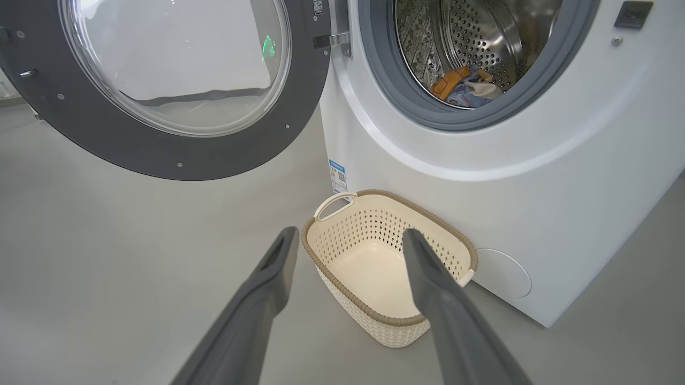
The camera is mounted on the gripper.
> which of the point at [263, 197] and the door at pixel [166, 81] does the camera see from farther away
The more distant is the point at [263, 197].
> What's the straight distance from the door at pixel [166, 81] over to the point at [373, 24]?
Estimated: 319 millimetres.
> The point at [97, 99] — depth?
335 millimetres.
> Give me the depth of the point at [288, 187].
The depth is 819 millimetres.
